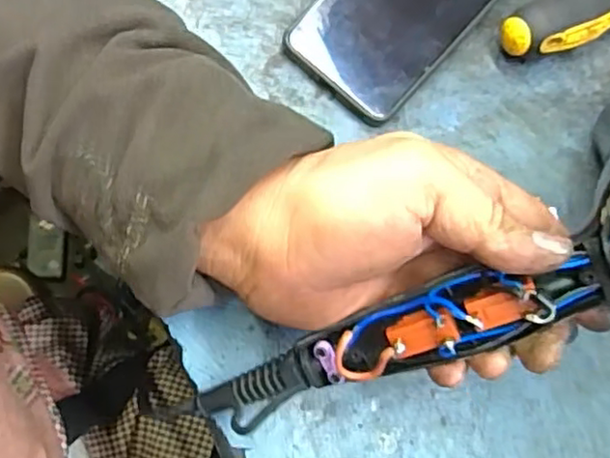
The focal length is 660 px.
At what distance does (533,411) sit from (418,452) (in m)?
0.066

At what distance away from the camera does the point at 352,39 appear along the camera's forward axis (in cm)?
38.1

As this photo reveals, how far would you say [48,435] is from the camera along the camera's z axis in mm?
356

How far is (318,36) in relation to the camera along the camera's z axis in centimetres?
37.9

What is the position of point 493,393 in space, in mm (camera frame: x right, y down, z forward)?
(95, 85, 358)

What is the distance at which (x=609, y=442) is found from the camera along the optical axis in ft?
1.200

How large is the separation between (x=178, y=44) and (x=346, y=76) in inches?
4.68

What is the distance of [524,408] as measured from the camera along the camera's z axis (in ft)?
1.183

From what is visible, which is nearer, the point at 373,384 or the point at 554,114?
the point at 373,384

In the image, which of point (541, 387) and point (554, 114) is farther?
point (554, 114)

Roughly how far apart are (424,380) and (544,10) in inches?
8.36

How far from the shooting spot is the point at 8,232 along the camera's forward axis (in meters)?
1.081

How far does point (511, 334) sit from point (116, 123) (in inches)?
7.13

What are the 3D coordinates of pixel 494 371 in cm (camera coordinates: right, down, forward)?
(7.6, 5.9, 28.5)

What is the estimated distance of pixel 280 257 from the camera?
25.9cm

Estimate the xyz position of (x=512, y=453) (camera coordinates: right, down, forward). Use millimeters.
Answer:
(103, 115, 354)

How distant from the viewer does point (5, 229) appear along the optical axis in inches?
42.55

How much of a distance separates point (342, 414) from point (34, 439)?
16.9 cm

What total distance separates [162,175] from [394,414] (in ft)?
0.582

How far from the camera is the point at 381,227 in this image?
249 millimetres
